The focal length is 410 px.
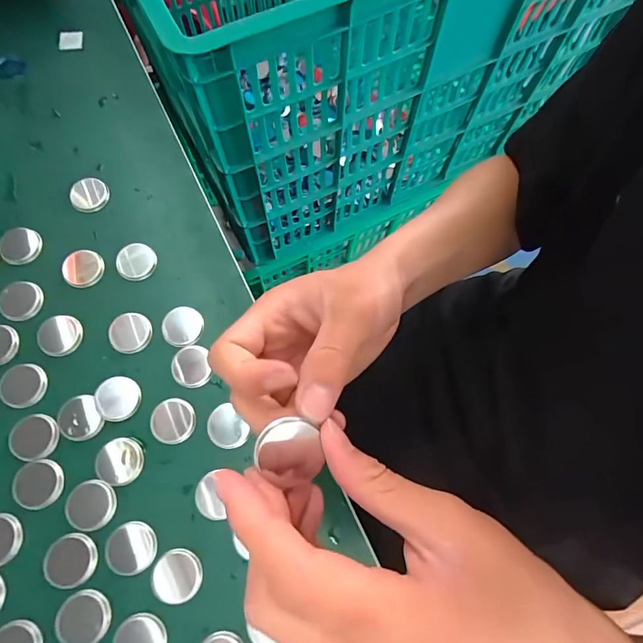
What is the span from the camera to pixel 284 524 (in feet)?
0.461

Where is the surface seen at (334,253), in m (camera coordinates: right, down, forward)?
(0.025, -0.133, 0.802)

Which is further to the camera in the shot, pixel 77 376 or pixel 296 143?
pixel 296 143

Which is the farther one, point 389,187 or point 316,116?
point 389,187

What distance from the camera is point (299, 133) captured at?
46.6 cm

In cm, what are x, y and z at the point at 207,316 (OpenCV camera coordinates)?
(-8.8, -0.4, 31.9)

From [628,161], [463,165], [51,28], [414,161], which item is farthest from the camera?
[463,165]

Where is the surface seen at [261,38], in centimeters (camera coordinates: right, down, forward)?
(-4.8, -22.7, 33.0)

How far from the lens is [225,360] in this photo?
0.619 ft

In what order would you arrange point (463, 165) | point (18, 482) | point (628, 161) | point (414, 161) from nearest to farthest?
point (628, 161) < point (18, 482) < point (414, 161) < point (463, 165)

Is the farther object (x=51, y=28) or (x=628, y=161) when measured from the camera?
(x=51, y=28)

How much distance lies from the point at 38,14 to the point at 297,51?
0.855 ft

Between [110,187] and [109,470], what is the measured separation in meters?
0.227

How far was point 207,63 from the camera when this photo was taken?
1.130ft

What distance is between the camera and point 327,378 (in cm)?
18.2

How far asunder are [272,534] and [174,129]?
0.363 m

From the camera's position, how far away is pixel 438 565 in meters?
0.142

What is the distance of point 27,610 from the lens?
10.11 inches

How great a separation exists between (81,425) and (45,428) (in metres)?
0.025

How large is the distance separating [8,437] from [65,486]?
0.054 metres

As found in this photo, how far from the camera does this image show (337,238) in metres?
0.721

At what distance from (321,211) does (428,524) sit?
1.840 ft

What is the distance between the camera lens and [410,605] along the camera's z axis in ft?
0.420
